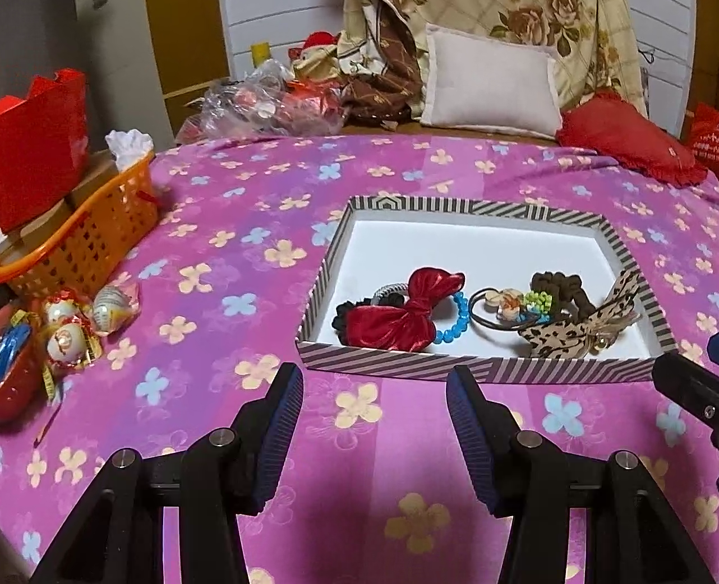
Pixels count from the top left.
Input: Quick one: depth of the shallow striped box located at x=482, y=366? Answer in mm.
Output: Somewhere near 231 millimeters.
Input: The red cushion located at x=630, y=143 and the point at x=449, y=320: which of them is farther from the lens?
Output: Farther: the red cushion located at x=630, y=143
Input: i need the depth for the point at x=284, y=513
Answer in mm.
Output: Looks like 191 millimeters.
